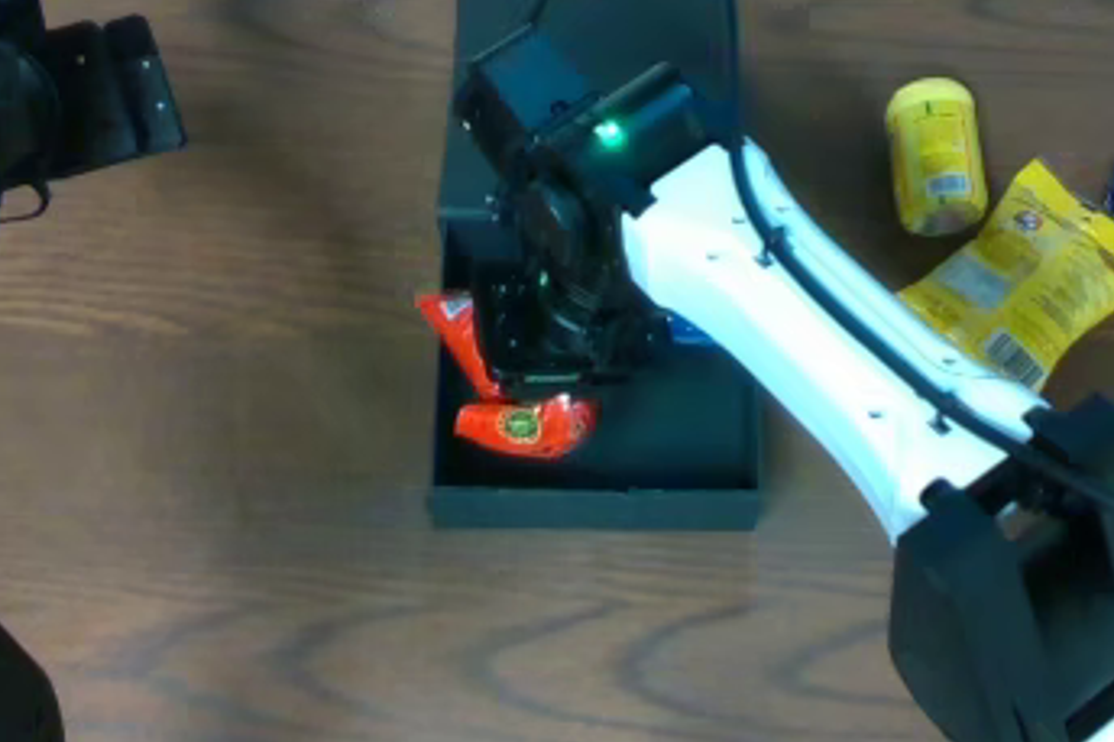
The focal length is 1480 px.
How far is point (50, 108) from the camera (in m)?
0.669
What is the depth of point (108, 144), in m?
0.721
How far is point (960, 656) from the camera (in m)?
0.504
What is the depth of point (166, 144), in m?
0.742
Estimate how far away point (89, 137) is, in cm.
71.9
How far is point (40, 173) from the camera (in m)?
0.721
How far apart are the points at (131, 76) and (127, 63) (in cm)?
0.9
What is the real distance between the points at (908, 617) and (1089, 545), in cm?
7.6
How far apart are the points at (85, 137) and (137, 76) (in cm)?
4.2
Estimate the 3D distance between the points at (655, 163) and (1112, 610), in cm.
24.2
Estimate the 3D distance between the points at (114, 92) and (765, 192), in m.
0.339
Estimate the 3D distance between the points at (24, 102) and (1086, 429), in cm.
42.8
